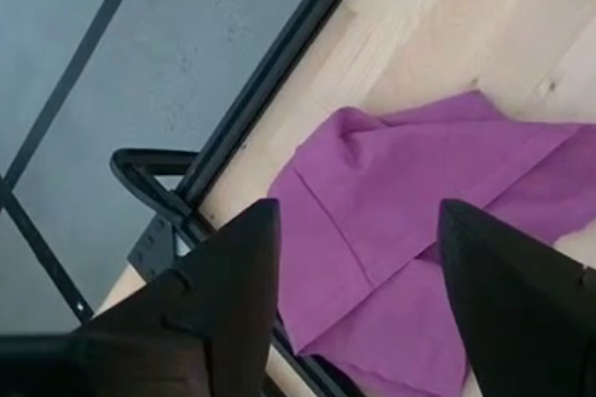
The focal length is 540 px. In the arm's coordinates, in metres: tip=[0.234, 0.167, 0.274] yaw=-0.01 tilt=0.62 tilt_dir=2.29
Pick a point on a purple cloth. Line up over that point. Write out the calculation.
Purple cloth: at (373, 170)
Where the gripper would land: (509, 200)
Gap right in the image: about -0.087 m
Gap up in the image: about 0.020 m
Image right, in the arm's axes = (cos(yaw), sin(yaw)) = (cos(-0.01), sin(-0.01)) = (1.000, -0.010)
Image up, in the arm's axes = (-sin(yaw), cos(yaw)) = (0.010, 1.000)
Move = gap right * image right + gap up * image up = -0.087 * (1.000, -0.010) + 0.020 * (0.010, 1.000) = (-0.087, 0.021) m
Goal = tip + move = (0.234, 0.167) + (-0.087, 0.021) = (0.147, 0.188) m
Distance to move = sqrt((-0.087)^2 + 0.021^2) = 0.089 m
Lined up to begin with (within 0.02 m)? 0.089 >= 0.02, so no
